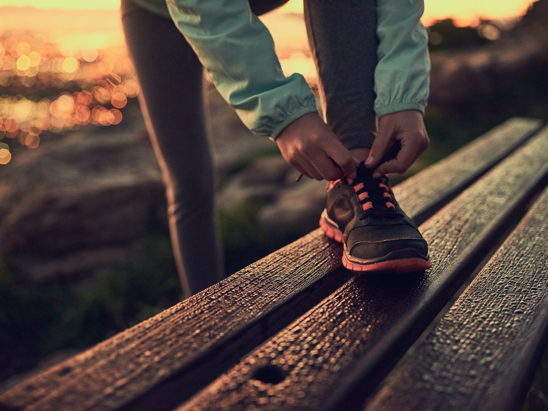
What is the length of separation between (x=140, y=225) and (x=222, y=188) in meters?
0.77

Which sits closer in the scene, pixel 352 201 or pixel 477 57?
pixel 352 201

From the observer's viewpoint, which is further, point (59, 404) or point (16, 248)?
point (16, 248)

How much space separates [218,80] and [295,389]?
0.66 m

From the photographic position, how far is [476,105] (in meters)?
4.21

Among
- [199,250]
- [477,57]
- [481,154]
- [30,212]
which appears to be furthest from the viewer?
[477,57]

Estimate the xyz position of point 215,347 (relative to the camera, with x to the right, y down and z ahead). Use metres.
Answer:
(-0.08, 0.20, 0.63)

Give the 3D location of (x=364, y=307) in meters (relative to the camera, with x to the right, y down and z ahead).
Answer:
(0.15, 0.17, 0.74)

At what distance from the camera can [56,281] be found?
245cm

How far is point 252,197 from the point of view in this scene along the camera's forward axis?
2832mm

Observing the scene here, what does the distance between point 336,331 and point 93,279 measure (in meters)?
2.15

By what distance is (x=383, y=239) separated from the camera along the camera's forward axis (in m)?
0.85

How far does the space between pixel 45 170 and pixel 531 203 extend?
9.13ft

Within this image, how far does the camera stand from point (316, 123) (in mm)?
872

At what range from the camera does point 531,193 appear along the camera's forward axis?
138 cm

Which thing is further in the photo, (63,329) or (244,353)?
(63,329)

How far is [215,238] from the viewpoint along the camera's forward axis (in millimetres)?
1417

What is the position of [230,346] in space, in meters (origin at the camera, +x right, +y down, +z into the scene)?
(-0.06, 0.21, 0.66)

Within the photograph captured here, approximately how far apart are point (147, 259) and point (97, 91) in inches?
164

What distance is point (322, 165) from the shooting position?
0.88 metres

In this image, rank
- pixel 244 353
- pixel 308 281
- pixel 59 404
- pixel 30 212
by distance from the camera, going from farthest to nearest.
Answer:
pixel 30 212 → pixel 308 281 → pixel 244 353 → pixel 59 404

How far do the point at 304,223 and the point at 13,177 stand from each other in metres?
1.78

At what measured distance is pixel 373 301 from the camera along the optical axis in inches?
29.7
